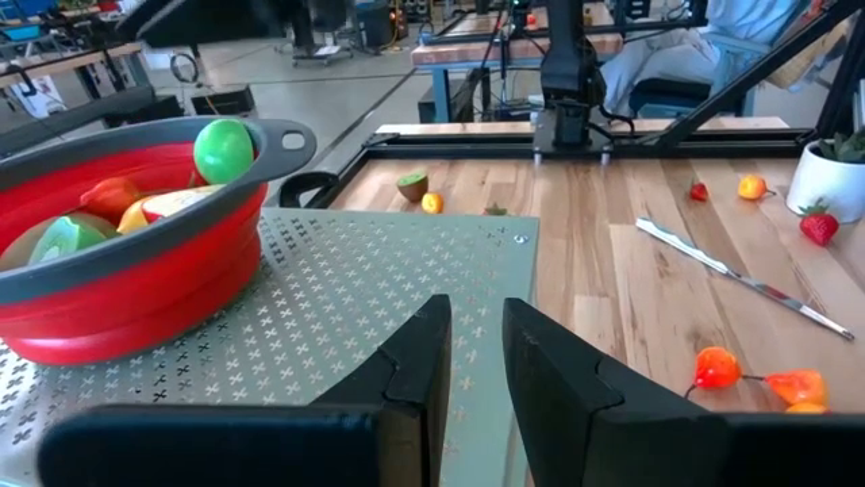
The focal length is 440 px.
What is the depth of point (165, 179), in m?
0.320
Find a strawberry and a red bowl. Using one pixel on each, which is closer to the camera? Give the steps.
Strawberry: at (818, 225), depth ~ 47.5 cm
Red bowl: at (97, 303), depth ~ 18.7 cm
Compare the depths: 18.7 < 47.5
Answer: red bowl
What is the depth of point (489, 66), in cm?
177.0
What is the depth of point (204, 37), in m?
0.260
